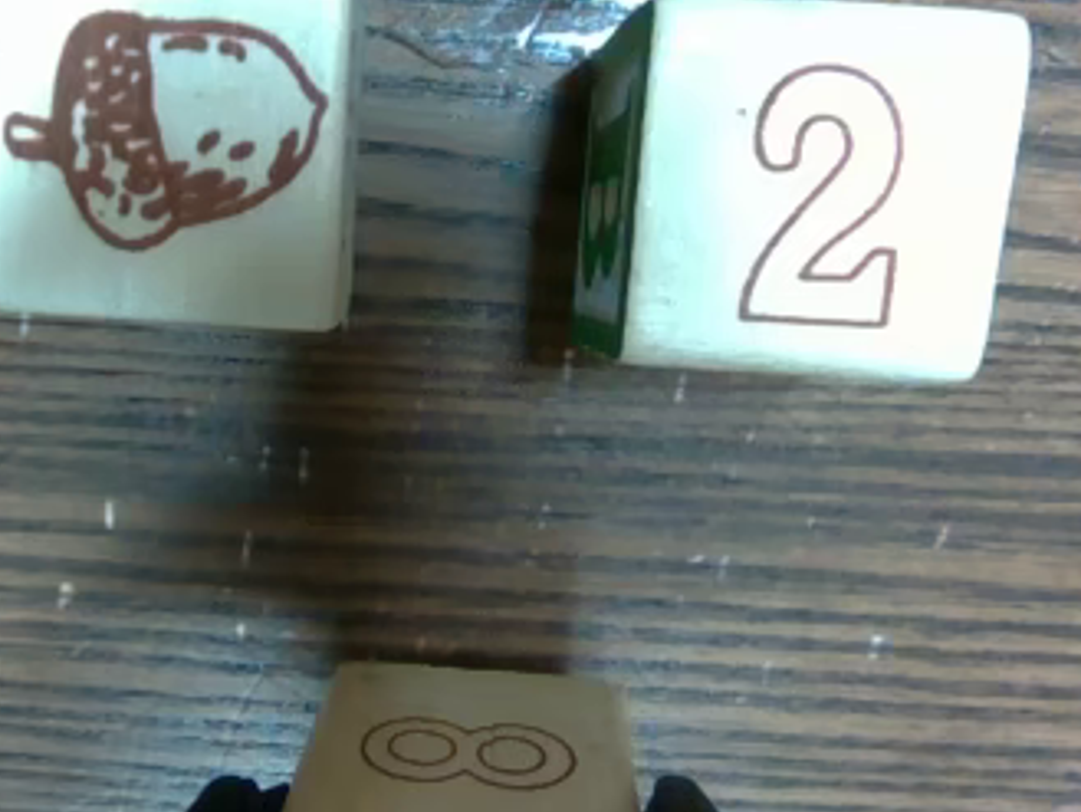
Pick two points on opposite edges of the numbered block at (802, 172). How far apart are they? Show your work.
Physical size ≈ 2.8 cm
Edge pixels: (789, 368), (814, 0)
Size in the image = sqrt((814 - 789)^2 + (368 - 0)^2) = 369 px
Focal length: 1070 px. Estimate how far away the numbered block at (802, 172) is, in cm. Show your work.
Depth = focal length * physical size / size in the image = 1070 * 2.8 / 369 = 8.1 cm
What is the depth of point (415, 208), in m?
0.114
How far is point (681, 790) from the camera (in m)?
0.087
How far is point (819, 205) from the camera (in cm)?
8.4
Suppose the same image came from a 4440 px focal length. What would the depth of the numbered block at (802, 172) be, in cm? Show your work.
Depth = focal length * physical size / size in the image = 4440 * 2.8 / 369 = 33.7 cm
